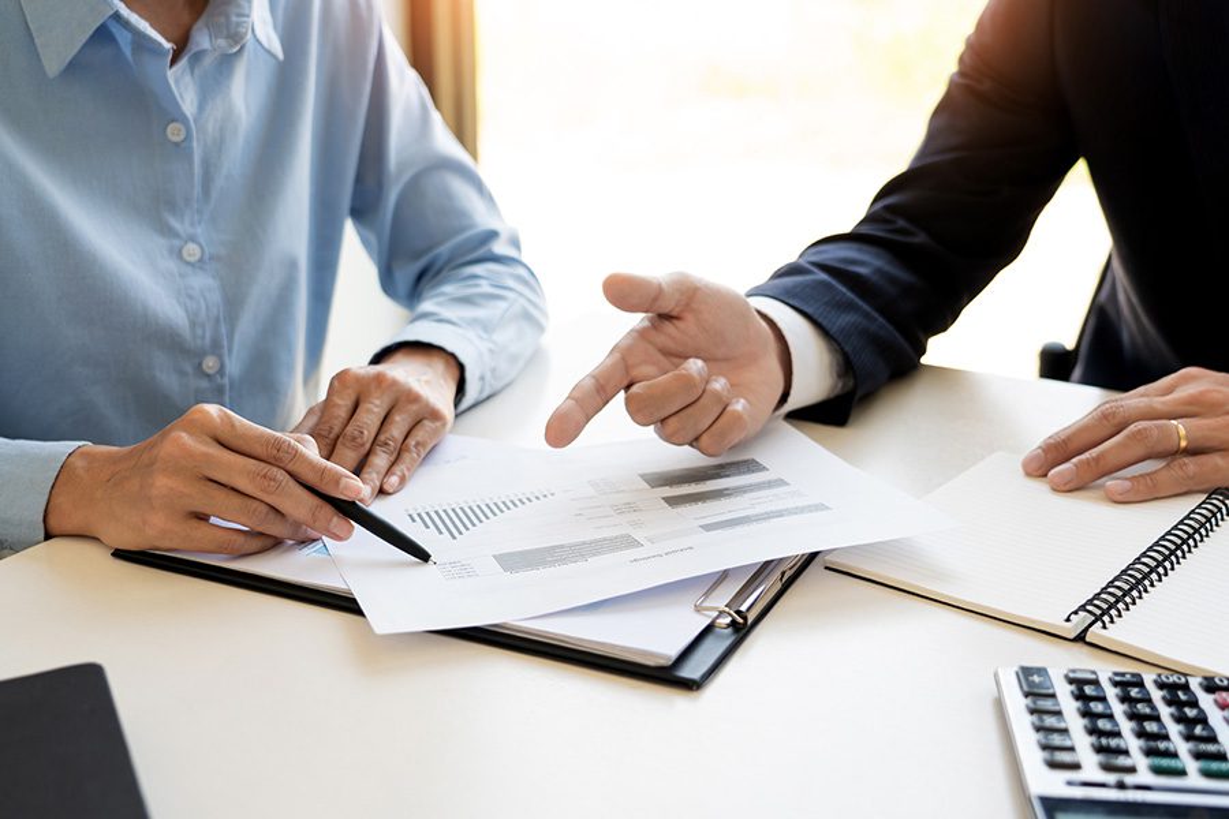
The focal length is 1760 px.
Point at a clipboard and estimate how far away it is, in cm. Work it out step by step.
Location: (673, 674)
Edge pixels: (116, 554), (755, 625)
Span in the image = sqrt((755 - 116)^2 + (625 - 554)^2) = 643 px
Physical span ≈ 30.0 cm
Depth = focal length * physical span / span in the image = 1760 * 30.0 / 643 = 82.1 cm
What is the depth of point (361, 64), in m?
1.28
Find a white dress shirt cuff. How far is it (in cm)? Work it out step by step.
Location: (806, 356)
Edge pixels: (776, 299), (829, 397)
Span in the image = sqrt((829 - 776)^2 + (397 - 299)^2) = 111 px
Physical span ≈ 7.0 cm
Depth = focal length * physical span / span in the image = 1760 * 7.0 / 111 = 111.0 cm
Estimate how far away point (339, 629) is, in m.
0.82
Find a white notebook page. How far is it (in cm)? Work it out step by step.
Location: (1018, 546)
Edge pixels: (829, 565), (1201, 497)
Span in the image = sqrt((1201 - 829)^2 + (565 - 497)^2) = 378 px
Physical span ≈ 19.3 cm
Depth = focal length * physical span / span in the image = 1760 * 19.3 / 378 = 89.9 cm
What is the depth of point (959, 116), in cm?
129.1
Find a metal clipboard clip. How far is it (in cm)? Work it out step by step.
Location: (750, 593)
Edge pixels: (702, 613), (809, 556)
Span in the image = sqrt((809 - 702)^2 + (613 - 556)^2) = 121 px
Physical span ≈ 5.8 cm
Depth = focal length * physical span / span in the image = 1760 * 5.8 / 121 = 84.4 cm
